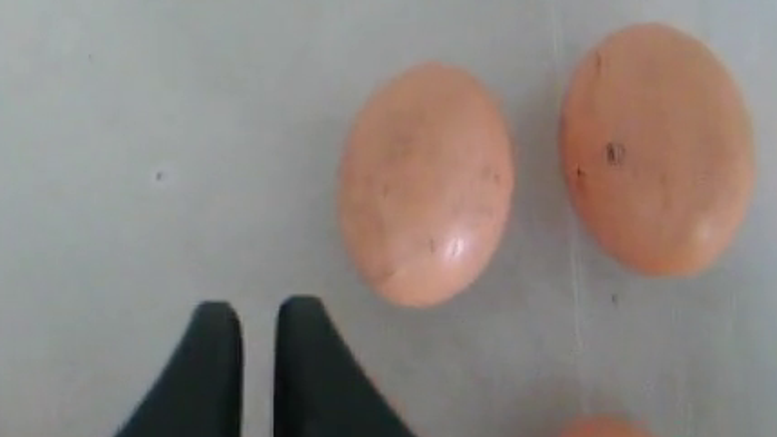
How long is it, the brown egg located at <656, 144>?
~5.8 cm
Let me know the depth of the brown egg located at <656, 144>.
~20.5 cm
